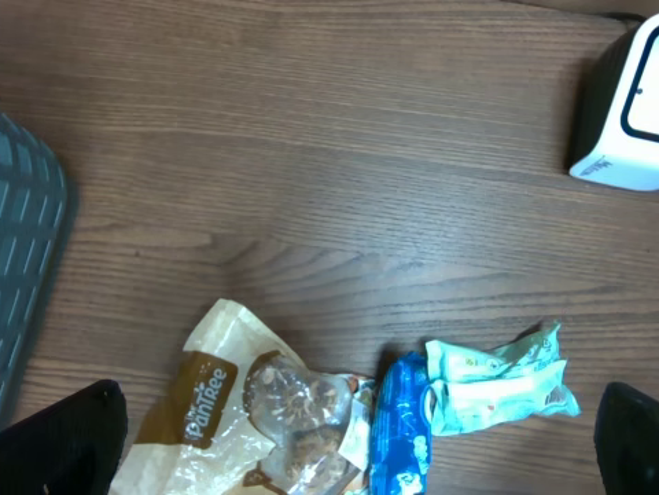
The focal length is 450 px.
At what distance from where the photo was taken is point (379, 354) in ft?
1.290

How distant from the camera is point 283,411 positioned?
35.4 cm

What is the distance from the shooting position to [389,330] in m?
0.394

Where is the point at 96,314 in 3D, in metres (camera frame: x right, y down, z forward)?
(-0.201, 0.058, 0.397)

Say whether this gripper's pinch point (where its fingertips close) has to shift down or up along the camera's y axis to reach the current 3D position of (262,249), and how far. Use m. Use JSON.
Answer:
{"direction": "up", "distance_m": 0.032}

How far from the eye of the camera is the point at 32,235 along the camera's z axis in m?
0.341

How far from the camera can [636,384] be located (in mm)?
390

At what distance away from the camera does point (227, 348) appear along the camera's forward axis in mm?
354

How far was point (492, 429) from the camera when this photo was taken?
38.9 cm

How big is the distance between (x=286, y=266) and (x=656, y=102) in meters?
0.326

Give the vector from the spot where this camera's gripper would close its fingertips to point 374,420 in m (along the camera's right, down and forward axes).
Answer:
(0.032, 0.106, 0.265)

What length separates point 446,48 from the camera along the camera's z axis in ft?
1.342

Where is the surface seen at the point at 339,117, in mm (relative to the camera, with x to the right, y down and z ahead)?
(10, -118, 406)

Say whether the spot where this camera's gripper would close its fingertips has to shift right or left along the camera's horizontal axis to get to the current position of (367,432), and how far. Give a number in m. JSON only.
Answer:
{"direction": "right", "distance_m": 0.026}

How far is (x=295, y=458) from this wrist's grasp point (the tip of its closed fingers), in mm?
285

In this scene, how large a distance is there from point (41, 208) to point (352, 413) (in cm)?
28.6

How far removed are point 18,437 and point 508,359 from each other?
36.0 centimetres

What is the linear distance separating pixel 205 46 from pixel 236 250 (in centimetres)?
18.8

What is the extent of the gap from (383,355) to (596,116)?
0.896 feet

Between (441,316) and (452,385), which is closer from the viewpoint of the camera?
(452,385)

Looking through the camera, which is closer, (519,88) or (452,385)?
(452,385)

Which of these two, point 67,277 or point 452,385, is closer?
point 452,385

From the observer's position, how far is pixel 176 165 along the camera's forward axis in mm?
404

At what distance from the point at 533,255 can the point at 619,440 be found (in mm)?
350

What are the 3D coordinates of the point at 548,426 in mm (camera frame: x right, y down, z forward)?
(198, 162, 388)
